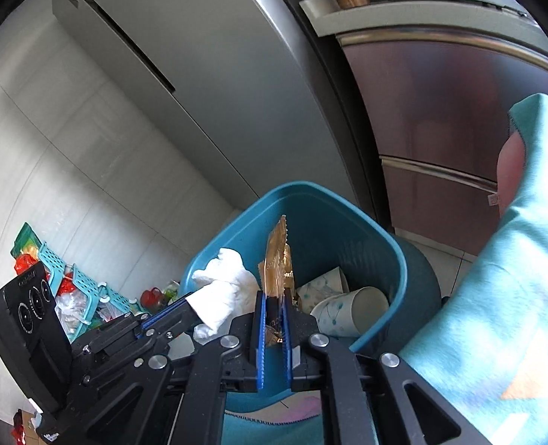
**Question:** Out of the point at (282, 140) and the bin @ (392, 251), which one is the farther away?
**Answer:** point at (282, 140)

